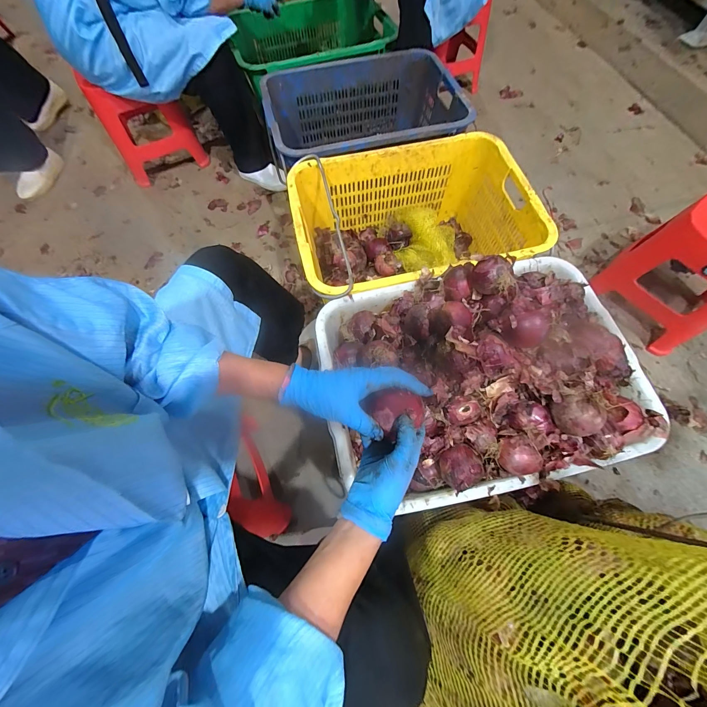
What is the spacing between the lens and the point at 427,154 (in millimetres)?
848

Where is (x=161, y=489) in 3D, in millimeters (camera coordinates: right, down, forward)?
(-131, 93, 204)

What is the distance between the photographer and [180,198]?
3.854 feet

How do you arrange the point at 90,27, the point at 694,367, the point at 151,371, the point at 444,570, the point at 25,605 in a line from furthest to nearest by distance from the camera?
the point at 694,367
the point at 90,27
the point at 444,570
the point at 151,371
the point at 25,605

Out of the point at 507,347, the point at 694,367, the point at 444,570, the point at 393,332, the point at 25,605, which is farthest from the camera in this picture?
the point at 694,367

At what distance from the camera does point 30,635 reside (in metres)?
0.13

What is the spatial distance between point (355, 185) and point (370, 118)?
0.51 metres

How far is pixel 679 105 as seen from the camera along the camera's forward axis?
129.4 centimetres

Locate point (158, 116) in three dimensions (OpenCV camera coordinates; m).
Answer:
(-0.827, -1.003, 1.267)

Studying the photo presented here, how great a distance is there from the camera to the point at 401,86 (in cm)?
107.2

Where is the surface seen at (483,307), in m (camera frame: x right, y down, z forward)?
(0.235, -0.084, 0.540)

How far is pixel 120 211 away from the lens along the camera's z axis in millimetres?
1170

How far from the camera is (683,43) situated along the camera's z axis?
148.3cm

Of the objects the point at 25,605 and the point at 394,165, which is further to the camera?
the point at 394,165

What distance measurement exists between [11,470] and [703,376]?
1.37m

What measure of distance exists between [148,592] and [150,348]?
0.21 metres

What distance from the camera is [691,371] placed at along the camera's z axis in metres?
0.86

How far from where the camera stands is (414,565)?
1.550 ft

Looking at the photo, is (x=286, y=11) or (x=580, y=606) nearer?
(x=580, y=606)

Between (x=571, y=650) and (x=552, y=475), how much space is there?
25.1 centimetres

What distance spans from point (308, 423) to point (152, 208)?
106.2 centimetres

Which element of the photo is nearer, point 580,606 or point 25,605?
point 25,605

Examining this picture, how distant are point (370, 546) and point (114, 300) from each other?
0.35 m
